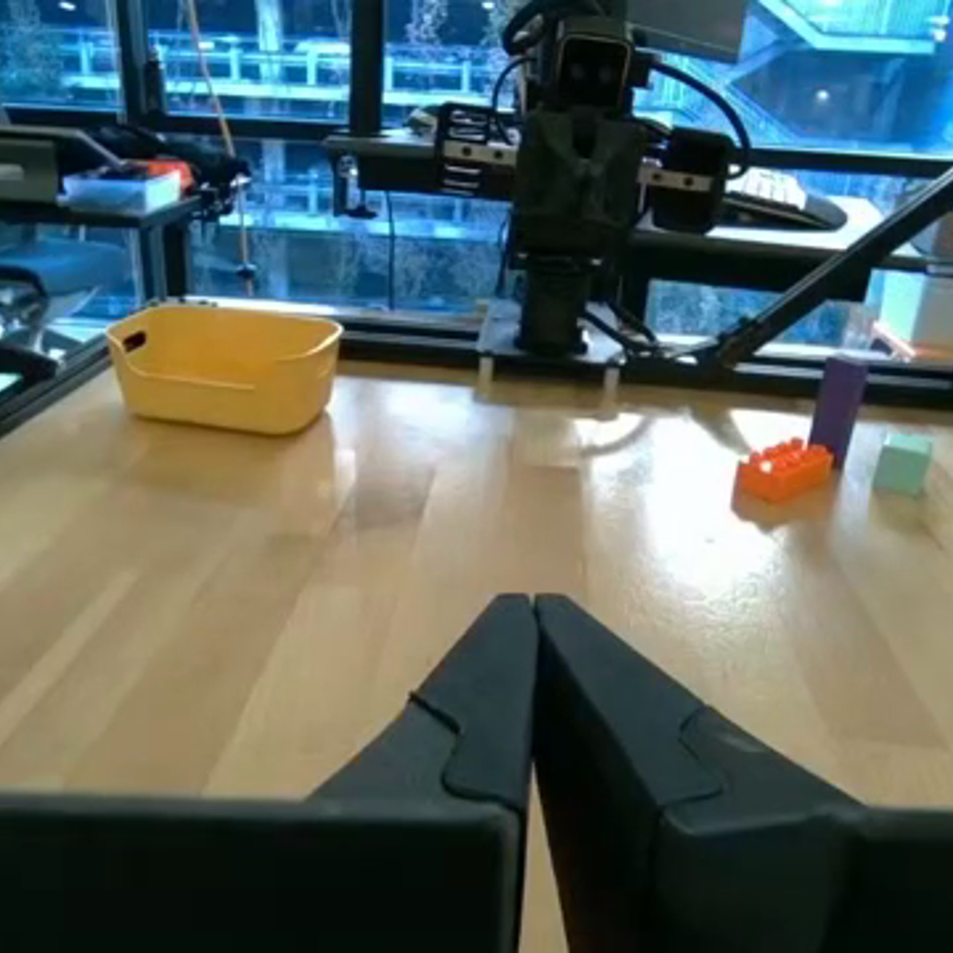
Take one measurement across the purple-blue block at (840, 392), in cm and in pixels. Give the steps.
True size ~ 6.2 cm
Opposite edges: (828, 449), (848, 361)
Apparent size = sqrt((848 - 828)**2 + (449 - 361)**2) = 90 px
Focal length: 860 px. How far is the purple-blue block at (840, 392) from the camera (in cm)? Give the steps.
Depth = focal length * true size / apparent size = 860 * 6.2 / 90 = 59.2 cm
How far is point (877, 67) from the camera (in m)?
3.238
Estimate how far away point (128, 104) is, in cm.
344.5
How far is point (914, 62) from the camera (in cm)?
321.5
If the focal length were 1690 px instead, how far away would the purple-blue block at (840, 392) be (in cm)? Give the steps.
Depth = focal length * true size / apparent size = 1690 * 6.2 / 90 = 116.4 cm
